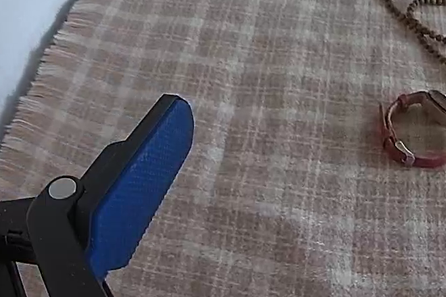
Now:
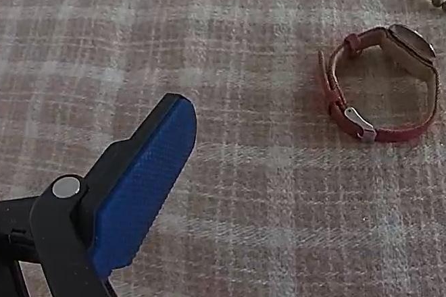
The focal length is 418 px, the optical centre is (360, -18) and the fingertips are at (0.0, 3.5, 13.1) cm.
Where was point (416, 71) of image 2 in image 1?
[444, 122]
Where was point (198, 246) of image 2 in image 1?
[287, 225]
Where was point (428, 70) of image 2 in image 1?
out of view
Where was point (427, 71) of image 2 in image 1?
out of view
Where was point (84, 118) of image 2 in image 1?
[203, 136]
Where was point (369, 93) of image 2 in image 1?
[411, 135]
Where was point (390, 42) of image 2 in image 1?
[428, 101]
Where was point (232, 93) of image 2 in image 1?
[318, 127]
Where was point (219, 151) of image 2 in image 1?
[307, 164]
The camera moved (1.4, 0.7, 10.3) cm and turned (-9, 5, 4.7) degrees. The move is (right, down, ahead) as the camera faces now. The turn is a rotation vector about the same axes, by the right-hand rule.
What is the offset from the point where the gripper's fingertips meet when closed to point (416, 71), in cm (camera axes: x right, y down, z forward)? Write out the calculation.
In image 1: (444, 122)
Lens distortion: too large to triangulate
Estimated depth ≈ 20.8 cm
Right of the camera ≈ 2.9 cm
Down from the camera ≈ 4.6 cm
Offset = (right, down, depth) - fingertips = (2.9, 4.6, 20.8) - (0.0, 3.5, 13.1) = (2.9, 1.1, 7.7) cm
Would the fingertips close on that exact spot? no
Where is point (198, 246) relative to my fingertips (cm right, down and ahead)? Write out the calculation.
In image 1: (287, 225)
Lens distortion: too large to triangulate
Estimated depth ≈ 14.5 cm
Right of the camera ≈ -7.1 cm
Down from the camera ≈ 11.5 cm
Offset = (right, down, depth) - fingertips = (-7.1, 11.5, 14.5) - (0.0, 3.5, 13.1) = (-7.1, 8.0, 1.4) cm
Would the fingertips close on that exact spot? no
